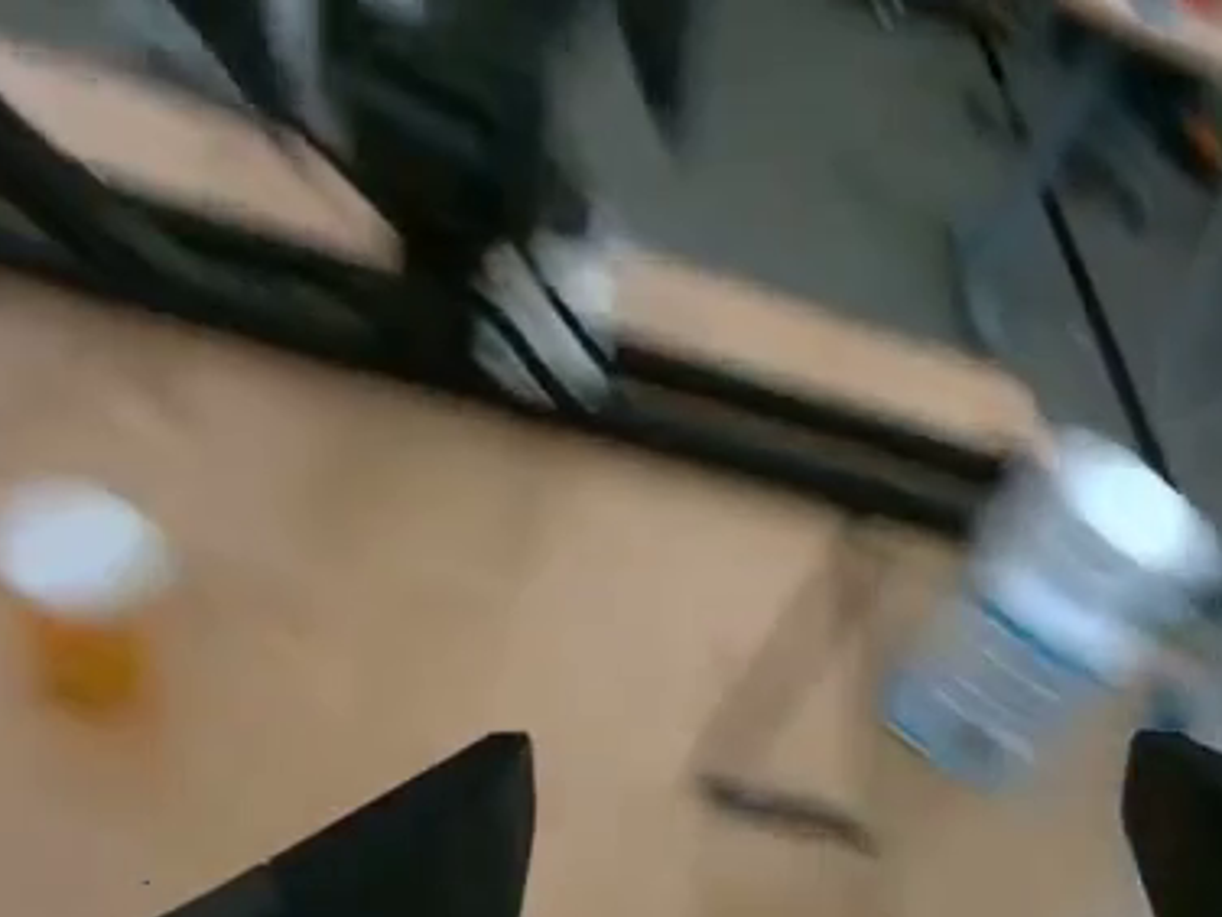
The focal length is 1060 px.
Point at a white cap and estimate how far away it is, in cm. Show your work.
Location: (76, 551)
Edge pixels: (42, 605), (107, 492)
Apparent size = sqrt((107 - 42)^2 + (605 - 492)^2) = 130 px
Actual size ≈ 4.1 cm
Depth = focal length * actual size / apparent size = 1060 * 4.1 / 130 = 33.4 cm
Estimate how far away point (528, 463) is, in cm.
49.8
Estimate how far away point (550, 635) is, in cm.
43.9
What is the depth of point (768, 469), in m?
0.543
